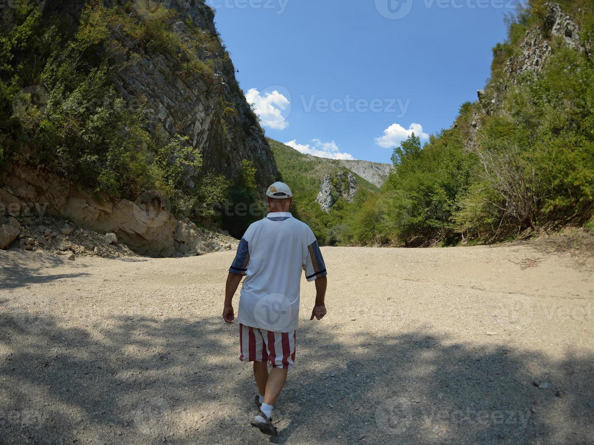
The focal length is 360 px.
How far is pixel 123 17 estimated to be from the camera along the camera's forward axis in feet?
59.5

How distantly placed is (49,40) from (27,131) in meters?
3.98

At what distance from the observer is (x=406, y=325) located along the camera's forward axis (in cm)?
477

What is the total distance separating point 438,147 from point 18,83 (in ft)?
86.4

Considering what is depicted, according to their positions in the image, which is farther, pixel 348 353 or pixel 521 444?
pixel 348 353

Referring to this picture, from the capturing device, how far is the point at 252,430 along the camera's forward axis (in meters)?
2.61

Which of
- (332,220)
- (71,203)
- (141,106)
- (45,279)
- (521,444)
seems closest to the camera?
(521,444)

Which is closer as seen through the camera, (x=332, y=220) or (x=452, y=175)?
(x=452, y=175)

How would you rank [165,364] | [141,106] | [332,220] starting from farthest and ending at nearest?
[332,220] → [141,106] → [165,364]

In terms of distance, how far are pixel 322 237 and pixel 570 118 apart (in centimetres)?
4494

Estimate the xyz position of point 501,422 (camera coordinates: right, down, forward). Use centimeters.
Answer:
(151, 148, 262)

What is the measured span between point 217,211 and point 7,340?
19.4m

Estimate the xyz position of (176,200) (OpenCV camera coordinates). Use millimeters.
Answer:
(-5332, -979, 15965)

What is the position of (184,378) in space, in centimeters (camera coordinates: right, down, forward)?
(-102, 142, 328)

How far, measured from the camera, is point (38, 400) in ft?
9.11

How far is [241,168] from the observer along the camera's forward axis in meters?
30.9

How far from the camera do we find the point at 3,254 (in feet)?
27.2

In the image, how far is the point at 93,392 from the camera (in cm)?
295

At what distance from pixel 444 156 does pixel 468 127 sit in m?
14.8

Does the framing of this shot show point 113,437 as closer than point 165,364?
Yes

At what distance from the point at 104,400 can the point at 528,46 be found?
32.0 metres

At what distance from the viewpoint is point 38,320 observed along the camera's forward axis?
4152mm

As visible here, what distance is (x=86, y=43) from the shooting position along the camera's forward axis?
1460 centimetres
